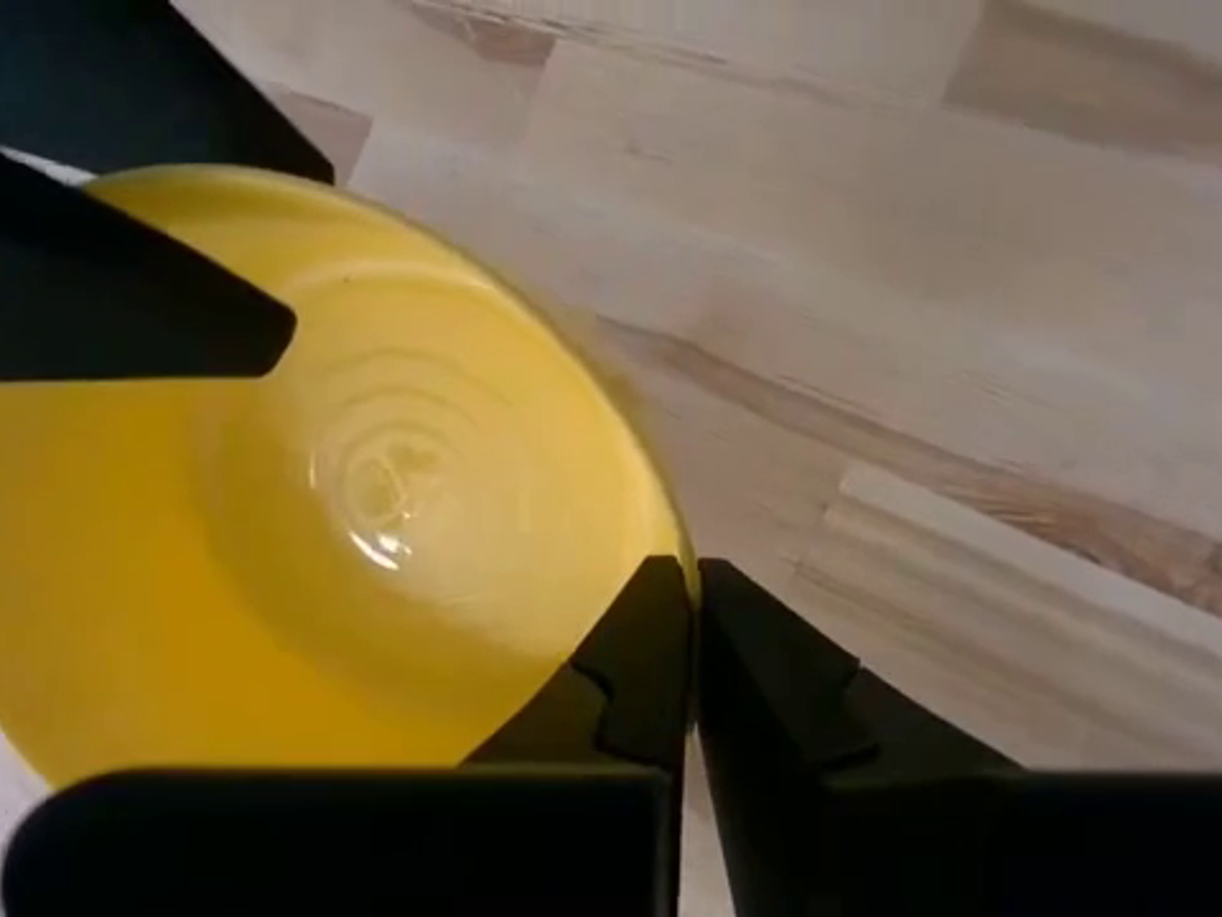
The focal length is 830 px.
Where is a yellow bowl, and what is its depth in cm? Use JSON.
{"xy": [273, 571], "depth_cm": 15.3}
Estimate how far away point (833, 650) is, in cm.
7.8
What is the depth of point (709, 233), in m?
0.245
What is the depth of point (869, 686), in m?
0.070
